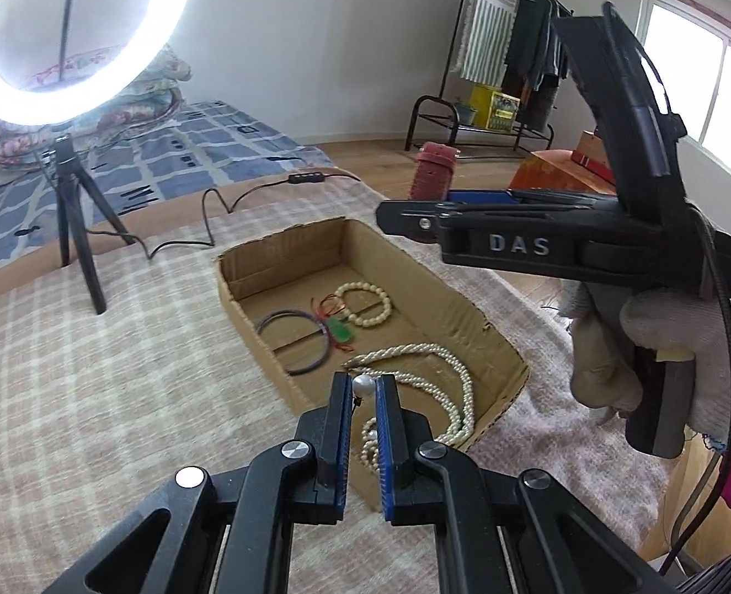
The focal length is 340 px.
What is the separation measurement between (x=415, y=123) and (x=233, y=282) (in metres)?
2.080

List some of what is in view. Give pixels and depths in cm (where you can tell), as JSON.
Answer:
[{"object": "clothes rack", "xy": [515, 60], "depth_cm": 164.4}, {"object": "dark bangle", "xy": [294, 344]}, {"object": "pearl necklace", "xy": [432, 374]}, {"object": "beige checked blanket", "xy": [84, 363], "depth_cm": 24.6}, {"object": "pearl bracelet", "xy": [366, 305]}, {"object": "open cardboard box", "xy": [470, 314], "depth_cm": 30.6}]

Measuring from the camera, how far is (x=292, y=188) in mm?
566

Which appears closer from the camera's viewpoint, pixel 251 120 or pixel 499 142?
pixel 251 120

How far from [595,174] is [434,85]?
122.4 centimetres

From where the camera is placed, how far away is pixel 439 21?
1.638m

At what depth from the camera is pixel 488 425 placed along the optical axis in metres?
0.212

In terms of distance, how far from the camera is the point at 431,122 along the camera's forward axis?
2.080 m

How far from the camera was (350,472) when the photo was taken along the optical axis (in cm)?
21.1

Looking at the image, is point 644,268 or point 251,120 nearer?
point 644,268

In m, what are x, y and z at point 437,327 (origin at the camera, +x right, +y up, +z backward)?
(0.072, -0.030, -0.337)

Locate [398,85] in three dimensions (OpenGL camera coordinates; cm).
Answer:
(21.3, 132.9, -184.4)

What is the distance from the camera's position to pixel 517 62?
164.4 centimetres

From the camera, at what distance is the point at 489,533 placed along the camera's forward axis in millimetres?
50

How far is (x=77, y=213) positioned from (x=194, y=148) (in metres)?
0.558

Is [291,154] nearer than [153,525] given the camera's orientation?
No

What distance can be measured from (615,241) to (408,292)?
0.272 m

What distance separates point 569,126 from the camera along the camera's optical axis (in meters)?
2.287
